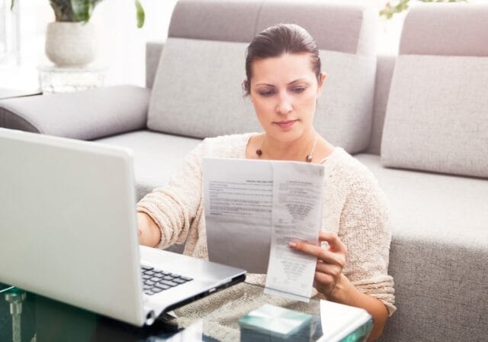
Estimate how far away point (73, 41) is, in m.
2.994
